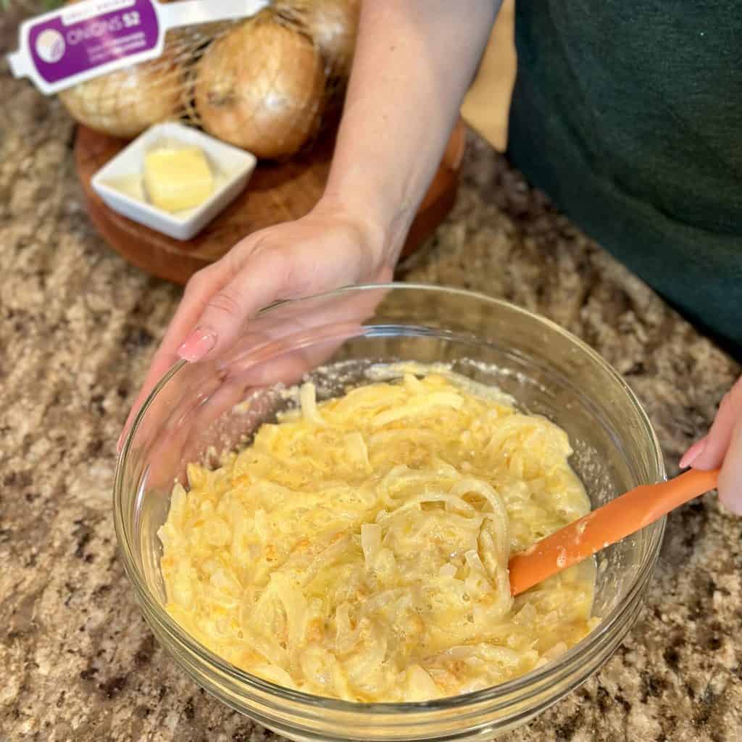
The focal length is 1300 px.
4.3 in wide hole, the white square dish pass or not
yes
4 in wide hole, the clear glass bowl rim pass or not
no
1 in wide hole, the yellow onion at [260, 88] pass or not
no
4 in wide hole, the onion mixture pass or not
no
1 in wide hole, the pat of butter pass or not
no
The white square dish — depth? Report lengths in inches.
roughly 33.8 in
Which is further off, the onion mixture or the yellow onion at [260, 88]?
the yellow onion
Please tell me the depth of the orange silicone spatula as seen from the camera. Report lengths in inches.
roughly 23.5 in
